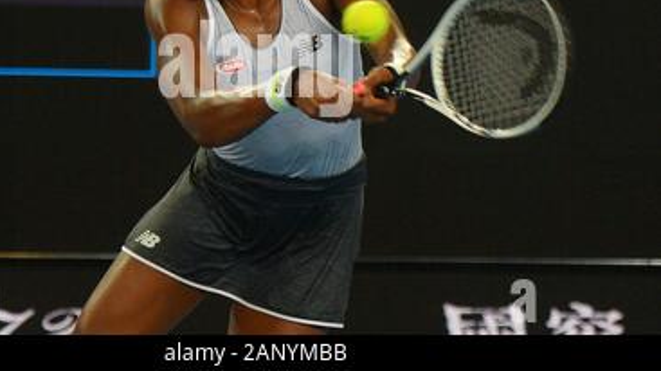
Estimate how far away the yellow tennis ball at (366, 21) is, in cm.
680.5
